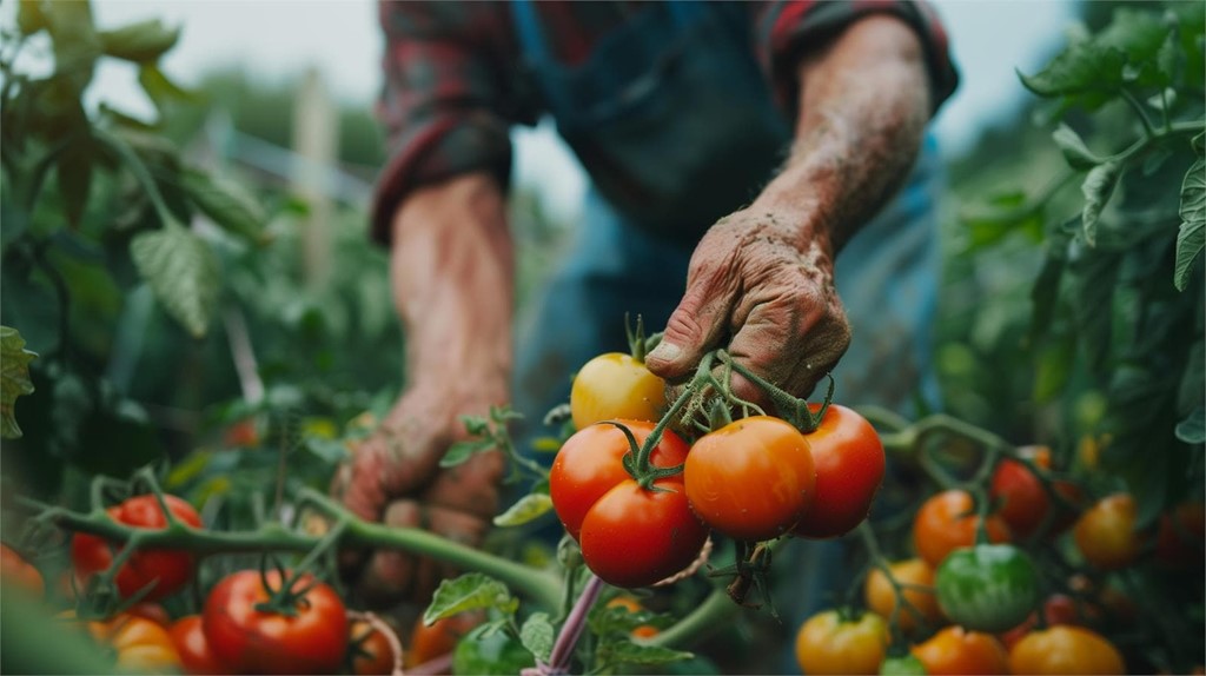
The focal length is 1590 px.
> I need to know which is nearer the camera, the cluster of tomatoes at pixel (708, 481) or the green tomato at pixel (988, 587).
The cluster of tomatoes.
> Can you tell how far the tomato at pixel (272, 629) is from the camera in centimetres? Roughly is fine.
~91 centimetres.
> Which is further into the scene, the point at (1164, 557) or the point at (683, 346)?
The point at (1164, 557).
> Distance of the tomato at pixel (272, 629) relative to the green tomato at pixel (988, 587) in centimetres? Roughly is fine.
~42 centimetres.
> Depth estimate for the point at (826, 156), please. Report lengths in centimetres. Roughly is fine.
~91 centimetres.
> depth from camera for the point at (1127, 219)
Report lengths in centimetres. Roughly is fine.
~104 centimetres.
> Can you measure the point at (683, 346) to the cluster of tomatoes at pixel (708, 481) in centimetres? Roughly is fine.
~8 centimetres.
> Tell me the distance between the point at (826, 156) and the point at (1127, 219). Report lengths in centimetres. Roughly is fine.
~25 centimetres.
